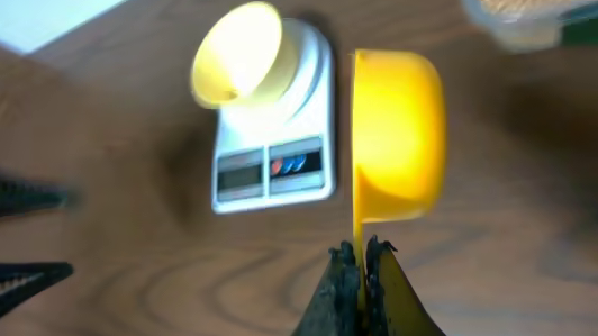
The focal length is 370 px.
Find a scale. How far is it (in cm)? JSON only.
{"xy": [273, 156], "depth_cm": 38.5}
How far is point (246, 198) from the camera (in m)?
0.39
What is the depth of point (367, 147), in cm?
9.7
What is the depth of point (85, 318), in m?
0.46
